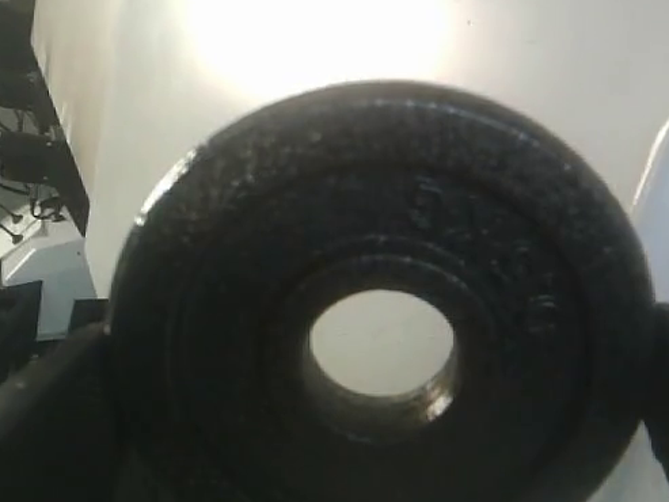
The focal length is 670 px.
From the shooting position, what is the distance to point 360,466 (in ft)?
0.398

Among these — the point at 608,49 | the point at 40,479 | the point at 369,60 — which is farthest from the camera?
the point at 369,60

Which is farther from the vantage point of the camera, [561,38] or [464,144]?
[561,38]

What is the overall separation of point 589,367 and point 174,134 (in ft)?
2.049

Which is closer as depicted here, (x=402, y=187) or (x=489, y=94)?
(x=402, y=187)

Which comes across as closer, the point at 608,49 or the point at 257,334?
the point at 257,334

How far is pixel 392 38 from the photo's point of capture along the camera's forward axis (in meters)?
0.356

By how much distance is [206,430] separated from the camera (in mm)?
120

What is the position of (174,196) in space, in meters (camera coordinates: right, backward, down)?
(-0.026, -0.112, -0.009)

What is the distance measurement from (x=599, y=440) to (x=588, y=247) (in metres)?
0.034

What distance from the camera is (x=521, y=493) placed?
120mm

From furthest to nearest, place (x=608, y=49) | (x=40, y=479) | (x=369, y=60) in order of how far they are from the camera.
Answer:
(x=369, y=60), (x=608, y=49), (x=40, y=479)

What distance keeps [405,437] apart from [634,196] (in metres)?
0.137

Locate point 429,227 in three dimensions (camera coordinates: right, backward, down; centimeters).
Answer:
(1.6, -11.1, -0.4)

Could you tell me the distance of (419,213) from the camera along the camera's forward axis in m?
0.111

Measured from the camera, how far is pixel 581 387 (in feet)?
0.378

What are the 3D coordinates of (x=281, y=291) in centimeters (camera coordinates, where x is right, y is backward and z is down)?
(-0.9, -11.5, 0.7)

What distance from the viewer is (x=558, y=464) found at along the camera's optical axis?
11.9 centimetres

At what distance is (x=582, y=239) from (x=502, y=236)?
0.043ft

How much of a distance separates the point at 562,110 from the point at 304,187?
17.1 cm

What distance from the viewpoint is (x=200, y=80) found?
0.632m

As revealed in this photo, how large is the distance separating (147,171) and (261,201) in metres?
0.688

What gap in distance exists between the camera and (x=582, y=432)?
0.383 feet
